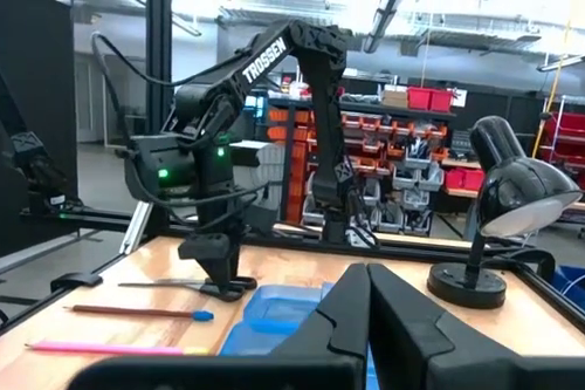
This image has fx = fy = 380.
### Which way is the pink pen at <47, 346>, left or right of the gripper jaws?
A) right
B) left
B) left

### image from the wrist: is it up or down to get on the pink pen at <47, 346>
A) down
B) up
A) down

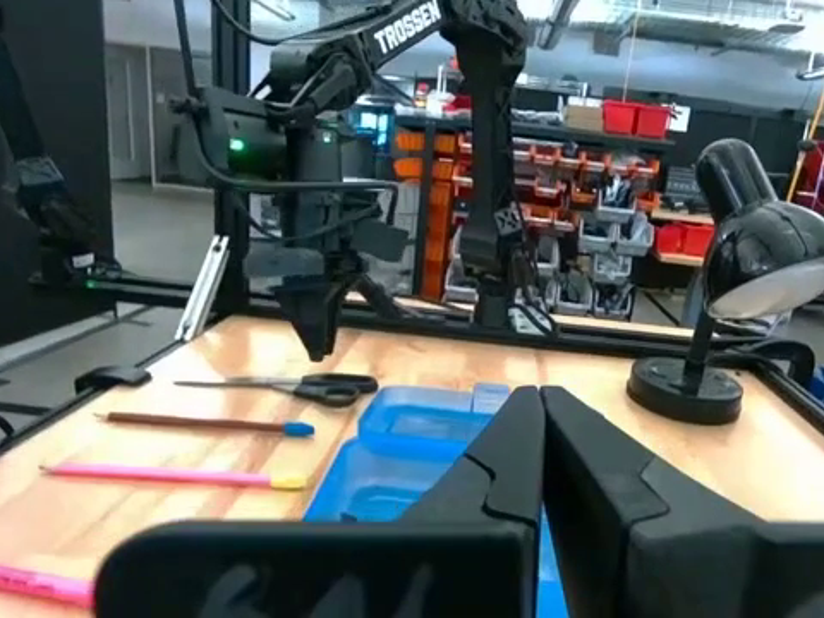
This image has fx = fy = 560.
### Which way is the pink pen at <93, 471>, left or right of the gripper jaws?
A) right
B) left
B) left

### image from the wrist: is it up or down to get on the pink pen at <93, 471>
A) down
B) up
A) down

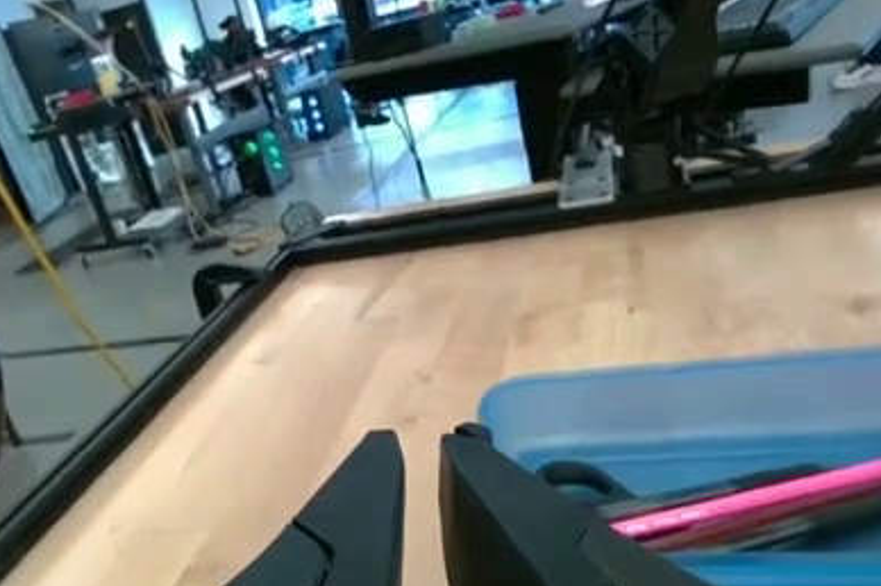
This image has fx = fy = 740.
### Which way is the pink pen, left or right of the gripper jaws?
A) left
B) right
B) right

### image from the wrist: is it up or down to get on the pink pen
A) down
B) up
A) down

